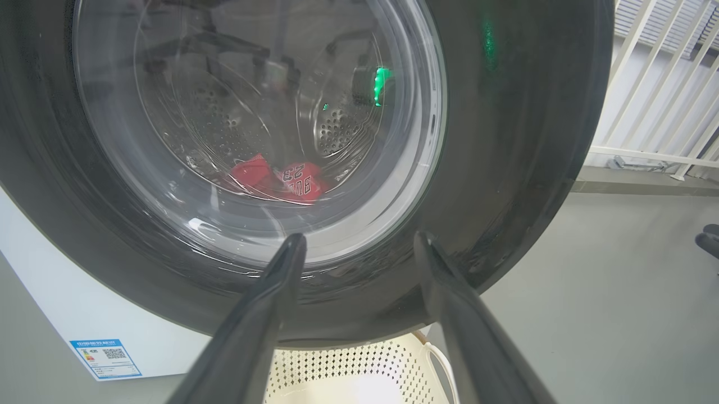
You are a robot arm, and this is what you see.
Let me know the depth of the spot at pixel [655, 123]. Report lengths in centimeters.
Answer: Approximately 159.9 cm
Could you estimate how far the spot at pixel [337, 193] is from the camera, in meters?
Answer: Approximately 0.381 m
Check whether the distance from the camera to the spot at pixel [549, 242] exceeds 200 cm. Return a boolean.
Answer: False
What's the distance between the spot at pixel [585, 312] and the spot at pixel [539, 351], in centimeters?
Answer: Approximately 26.0 cm
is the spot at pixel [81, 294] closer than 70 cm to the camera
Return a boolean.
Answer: True
